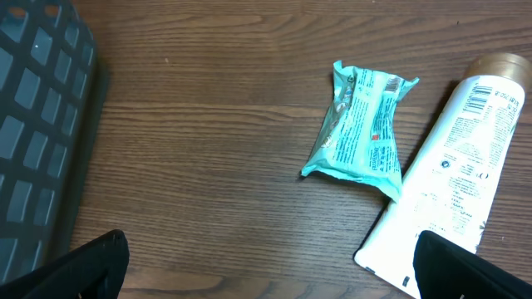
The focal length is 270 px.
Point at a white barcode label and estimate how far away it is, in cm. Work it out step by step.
Pixel: (480, 91)
Edge pixels: (471, 112), (484, 86)
Size in the image = sqrt((484 - 471)^2 + (112 - 86)^2) = 29 px
Actual size: about 2.4 cm
Depth = focal length * actual size / size in the image = 270 * 2.4 / 29 = 22.3 cm
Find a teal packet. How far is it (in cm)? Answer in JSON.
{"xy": [353, 154], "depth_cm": 21.9}
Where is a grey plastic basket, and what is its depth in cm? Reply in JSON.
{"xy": [52, 84], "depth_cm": 20.2}
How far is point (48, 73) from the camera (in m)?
0.198
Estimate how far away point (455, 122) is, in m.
0.217
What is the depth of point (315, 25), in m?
0.306
